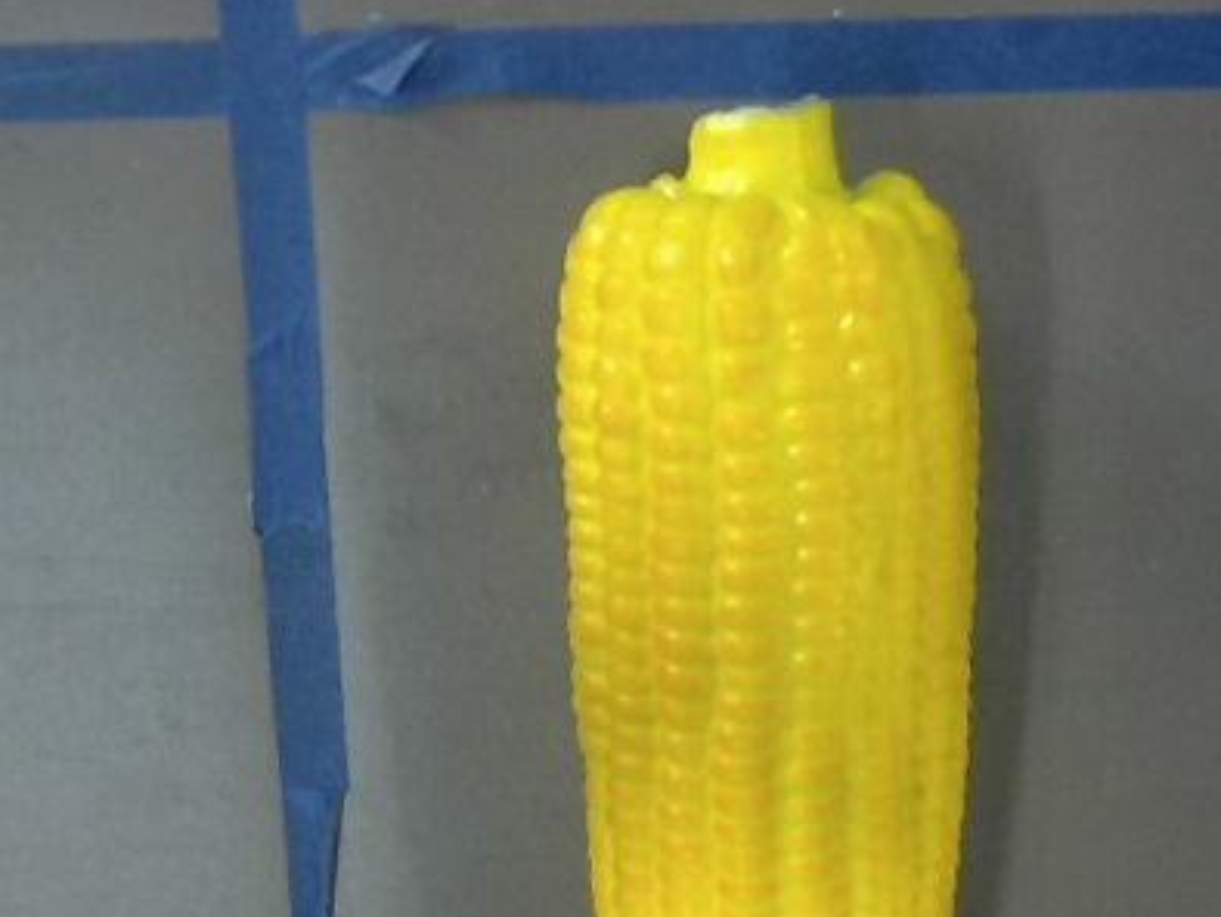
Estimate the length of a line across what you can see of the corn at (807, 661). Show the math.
Actual span ≈ 4.9 cm
Opposite edges: (574, 661), (968, 661)
Apparent span = 968 − 574 = 394 px
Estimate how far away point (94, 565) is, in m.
0.206
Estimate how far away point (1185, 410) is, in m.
0.209
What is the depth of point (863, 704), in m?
0.171
